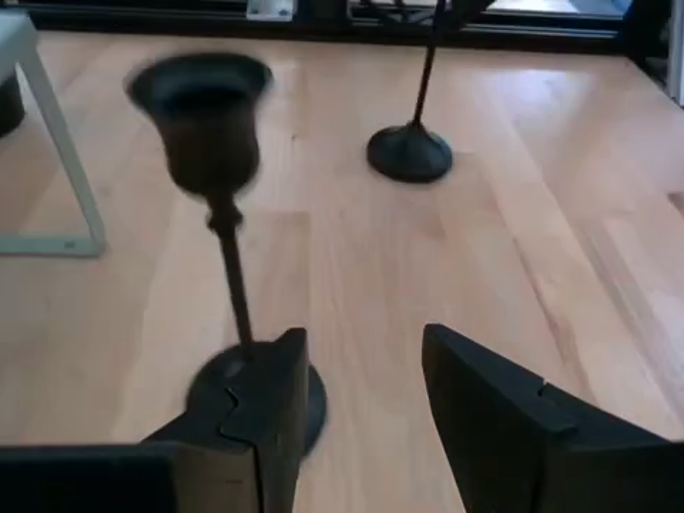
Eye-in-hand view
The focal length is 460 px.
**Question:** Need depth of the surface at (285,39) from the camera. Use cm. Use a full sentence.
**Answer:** The estimated depth of the surface at (285,39) from the camera is 51.6 cm.

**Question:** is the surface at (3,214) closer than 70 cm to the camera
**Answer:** yep

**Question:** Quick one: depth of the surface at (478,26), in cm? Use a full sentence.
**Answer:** In camera coordinates, the surface at (478,26) has a depth of 53.6 cm.

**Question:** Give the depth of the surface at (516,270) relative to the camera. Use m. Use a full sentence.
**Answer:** The estimated depth of the surface at (516,270) from the camera is 0.309 m.

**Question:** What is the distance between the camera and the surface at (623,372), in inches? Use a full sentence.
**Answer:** Measured from the camera, the surface at (623,372) is 10.4 in away.

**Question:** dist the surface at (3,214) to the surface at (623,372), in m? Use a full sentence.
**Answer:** The estimated distance from the surface at (623,372) to the surface at (3,214) is 0.402 m.

